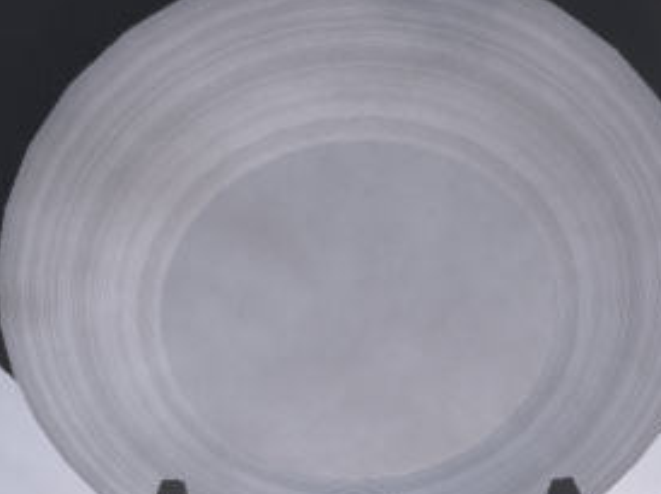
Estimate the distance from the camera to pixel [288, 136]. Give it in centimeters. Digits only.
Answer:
15.0
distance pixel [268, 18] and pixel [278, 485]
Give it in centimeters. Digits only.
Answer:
16.9
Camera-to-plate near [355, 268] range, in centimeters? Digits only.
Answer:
16.8
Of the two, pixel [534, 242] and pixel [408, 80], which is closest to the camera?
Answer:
pixel [408, 80]
